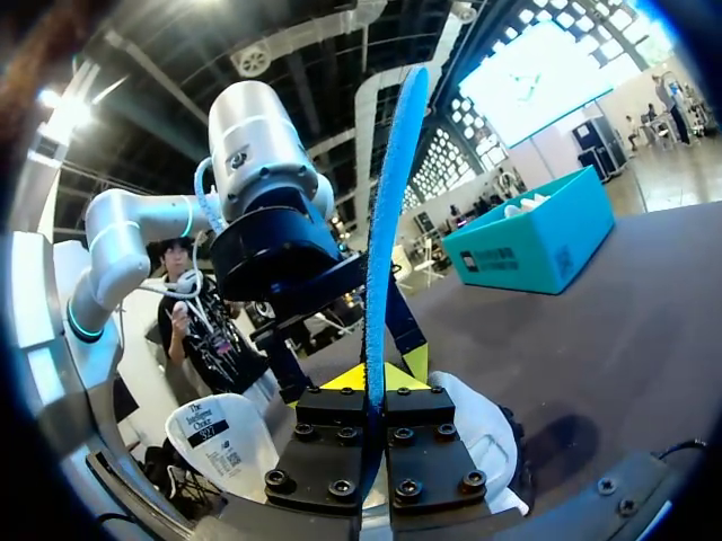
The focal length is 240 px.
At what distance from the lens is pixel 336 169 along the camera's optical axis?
22.456ft

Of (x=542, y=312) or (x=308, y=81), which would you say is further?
(x=308, y=81)

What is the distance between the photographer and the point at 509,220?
1.092 ft

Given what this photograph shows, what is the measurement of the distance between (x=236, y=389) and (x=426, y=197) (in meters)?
7.352

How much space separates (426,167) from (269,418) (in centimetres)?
808.1

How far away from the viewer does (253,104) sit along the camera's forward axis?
17.5 cm

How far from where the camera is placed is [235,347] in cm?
102.8

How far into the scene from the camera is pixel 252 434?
0.404 ft

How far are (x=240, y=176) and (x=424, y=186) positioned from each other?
801.1 centimetres

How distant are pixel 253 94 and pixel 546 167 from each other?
5.763 metres

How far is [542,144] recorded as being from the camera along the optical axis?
11.754ft

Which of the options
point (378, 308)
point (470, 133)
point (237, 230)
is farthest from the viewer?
point (470, 133)

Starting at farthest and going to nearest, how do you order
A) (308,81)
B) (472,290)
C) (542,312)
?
(308,81), (472,290), (542,312)

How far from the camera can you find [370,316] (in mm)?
79

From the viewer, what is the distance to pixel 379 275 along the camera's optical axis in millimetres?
74

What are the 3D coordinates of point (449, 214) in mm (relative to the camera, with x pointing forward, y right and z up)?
(6832, 2211, 1900)

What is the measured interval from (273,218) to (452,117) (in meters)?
7.712

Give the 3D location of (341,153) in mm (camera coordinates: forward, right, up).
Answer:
(6303, -1049, 3643)

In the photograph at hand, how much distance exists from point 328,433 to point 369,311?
4.3cm

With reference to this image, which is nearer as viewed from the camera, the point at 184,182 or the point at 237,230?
the point at 237,230

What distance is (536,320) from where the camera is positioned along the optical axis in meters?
0.285

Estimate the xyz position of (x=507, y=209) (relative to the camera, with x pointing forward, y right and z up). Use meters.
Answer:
(0.590, 0.374, 0.196)

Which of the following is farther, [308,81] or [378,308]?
[308,81]
